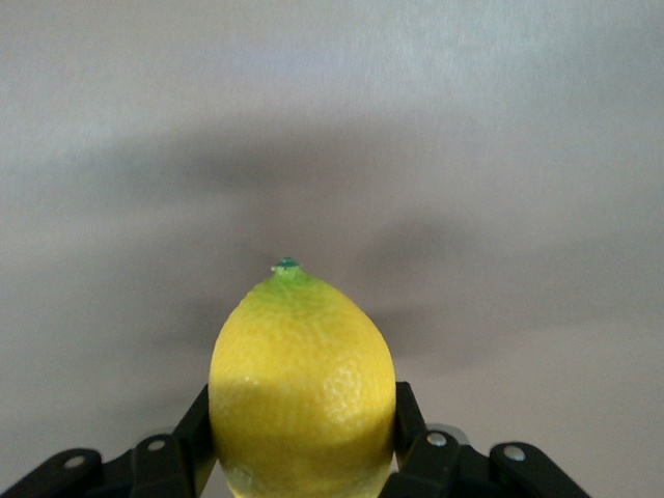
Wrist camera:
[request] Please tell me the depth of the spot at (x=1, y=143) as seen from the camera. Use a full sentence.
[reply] The range from the camera to the spot at (x=1, y=143) is 18.2 cm.
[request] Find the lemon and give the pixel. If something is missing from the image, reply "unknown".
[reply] (x=301, y=383)
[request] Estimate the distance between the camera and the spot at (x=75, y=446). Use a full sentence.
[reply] Seen from the camera, the spot at (x=75, y=446) lies at a depth of 24.8 cm.
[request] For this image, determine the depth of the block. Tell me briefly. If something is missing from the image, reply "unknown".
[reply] unknown
